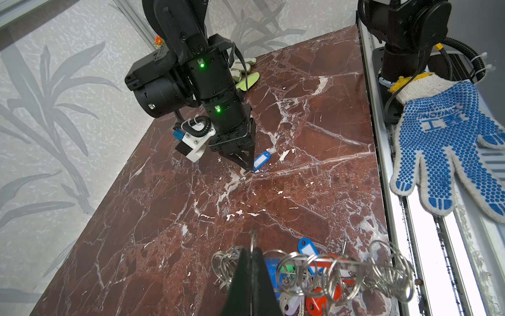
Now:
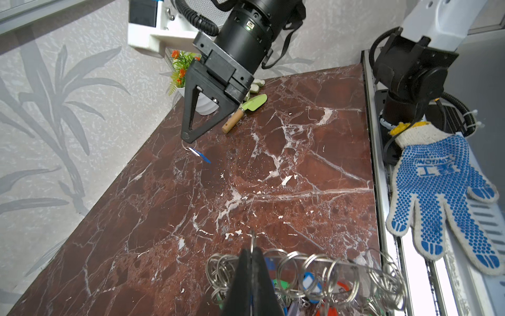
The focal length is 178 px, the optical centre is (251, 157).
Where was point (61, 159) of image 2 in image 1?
[61, 162]
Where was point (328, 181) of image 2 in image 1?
[327, 150]
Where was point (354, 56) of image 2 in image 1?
[349, 18]
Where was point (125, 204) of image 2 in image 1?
[128, 199]
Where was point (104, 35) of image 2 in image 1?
[85, 31]
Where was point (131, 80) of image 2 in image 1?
[120, 76]
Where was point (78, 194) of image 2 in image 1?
[82, 195]
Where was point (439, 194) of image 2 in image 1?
[446, 147]
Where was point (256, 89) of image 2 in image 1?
[248, 68]
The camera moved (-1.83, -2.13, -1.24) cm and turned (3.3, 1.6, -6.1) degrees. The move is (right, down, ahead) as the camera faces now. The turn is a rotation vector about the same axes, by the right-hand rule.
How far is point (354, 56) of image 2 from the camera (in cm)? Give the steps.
Same point in image 1: (349, 18)
Lens distortion: small, but non-square pixels can throw off triangulation
Depth by eye: about 57.4 cm
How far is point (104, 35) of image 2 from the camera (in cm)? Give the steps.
Same point in image 1: (85, 31)
Lens distortion: small, but non-square pixels can throw off triangulation
Depth by eye: about 57.3 cm
